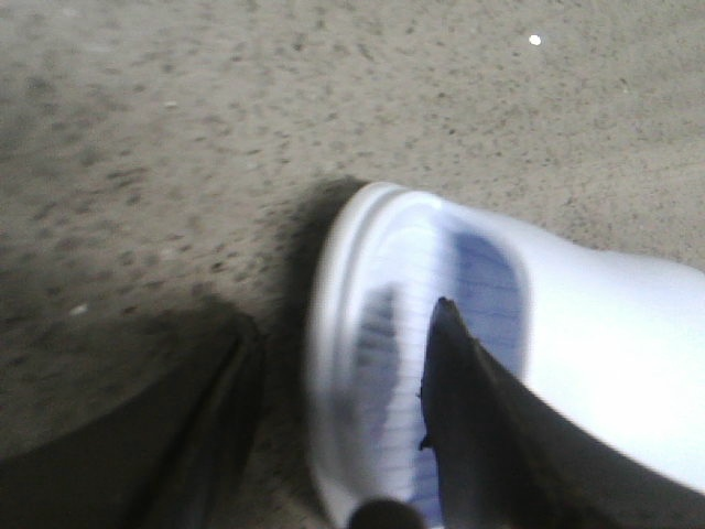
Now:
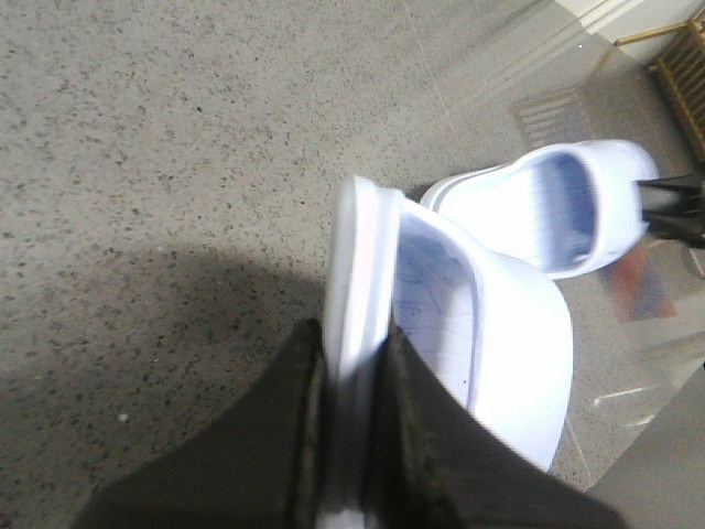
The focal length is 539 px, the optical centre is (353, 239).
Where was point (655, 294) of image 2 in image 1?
out of view
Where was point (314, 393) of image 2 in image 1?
on the gripper
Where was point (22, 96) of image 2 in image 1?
[548, 210]
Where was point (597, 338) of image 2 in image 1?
out of view
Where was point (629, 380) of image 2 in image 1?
out of view
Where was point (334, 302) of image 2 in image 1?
moved
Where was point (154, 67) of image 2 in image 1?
[622, 180]
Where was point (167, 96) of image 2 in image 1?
[626, 213]
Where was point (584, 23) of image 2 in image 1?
out of view
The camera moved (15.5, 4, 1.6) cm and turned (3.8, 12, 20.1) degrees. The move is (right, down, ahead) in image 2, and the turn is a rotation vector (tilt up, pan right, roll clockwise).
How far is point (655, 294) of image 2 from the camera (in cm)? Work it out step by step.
In image 1: out of view, so can't triangulate
Depth by eye: about 70.3 cm
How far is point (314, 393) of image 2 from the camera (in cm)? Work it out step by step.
In image 1: it moves with the camera, so can't triangulate
Depth by eye: about 9.4 cm
